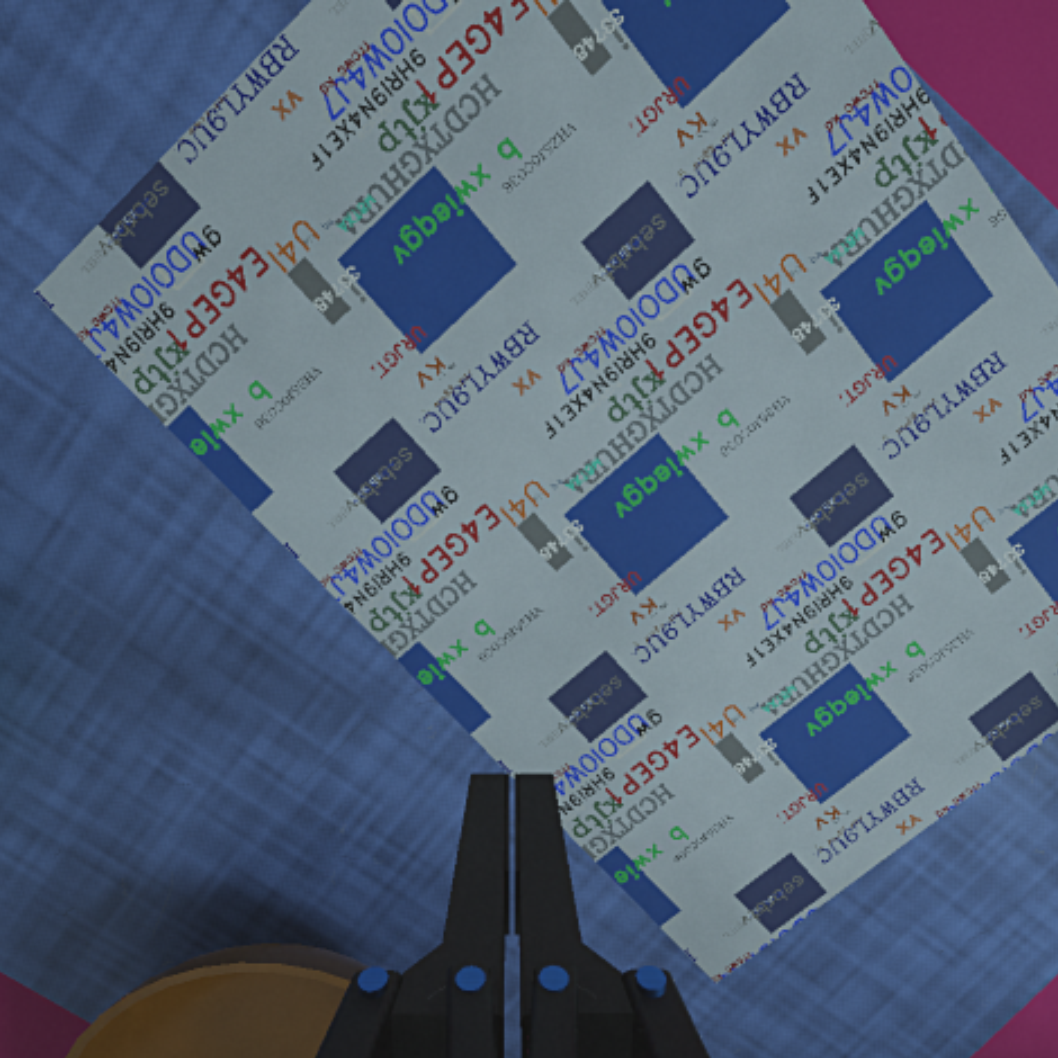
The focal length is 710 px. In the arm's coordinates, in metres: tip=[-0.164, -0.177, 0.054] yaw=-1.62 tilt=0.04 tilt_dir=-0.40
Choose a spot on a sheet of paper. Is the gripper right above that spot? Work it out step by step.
Sheet of paper: at (658, 419)
Where the gripper would land: (509, 715)
Offset right in the picture ≈ 0.043 m
Offset up in the picture ≈ 0.090 m
Picture right, in the arm's axes = (cos(yaw), sin(yaw)) = (cos(-1.62), sin(-1.62)) = (-0.049, -0.999)
Picture up, in the arm's axes = (-sin(yaw), cos(yaw)) = (0.999, -0.049)
Move = offset right × picture right + offset up × picture up = 0.043 × (-0.049, -0.999) + 0.090 × (0.999, -0.049) = (0.088, -0.047) m
New position = tip + move = (-0.164, -0.177) + (0.088, -0.047) = (-0.076, -0.224) m
Distance to move = √(0.088² + (-0.047)²) = 0.100 m
Lined up (within 0.02 m)? 0.100 ≥ 0.02, so no
